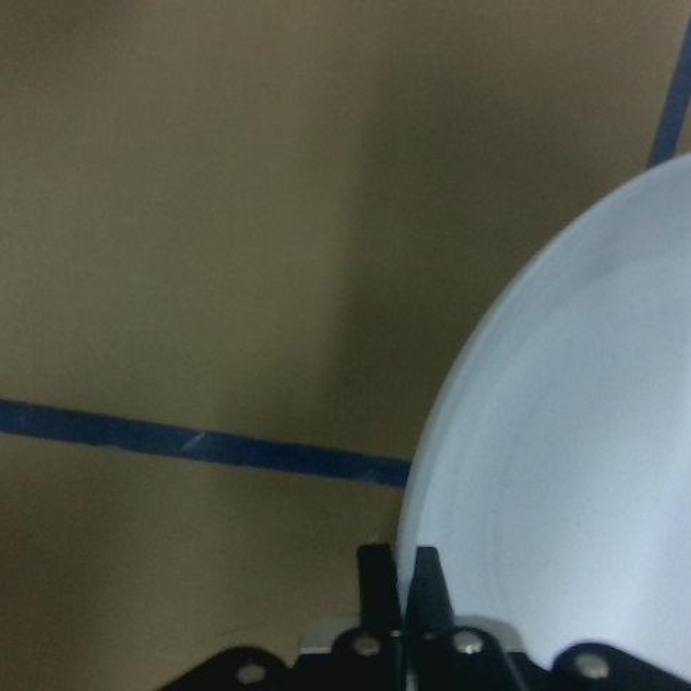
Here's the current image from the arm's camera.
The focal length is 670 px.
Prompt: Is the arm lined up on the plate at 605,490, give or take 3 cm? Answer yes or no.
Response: no

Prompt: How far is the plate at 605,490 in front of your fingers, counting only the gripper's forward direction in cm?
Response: 4 cm from the fingertips.

